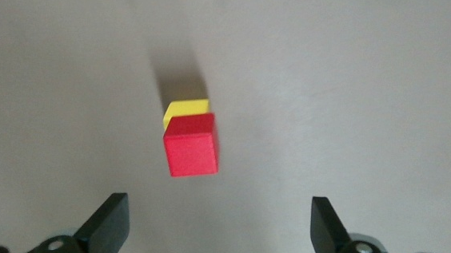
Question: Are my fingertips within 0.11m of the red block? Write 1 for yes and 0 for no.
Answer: 0

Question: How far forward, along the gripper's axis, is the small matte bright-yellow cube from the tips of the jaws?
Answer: 0.219m.

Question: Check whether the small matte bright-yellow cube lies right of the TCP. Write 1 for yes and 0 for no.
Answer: 0

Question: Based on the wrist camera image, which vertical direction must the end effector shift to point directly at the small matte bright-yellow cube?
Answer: Up.

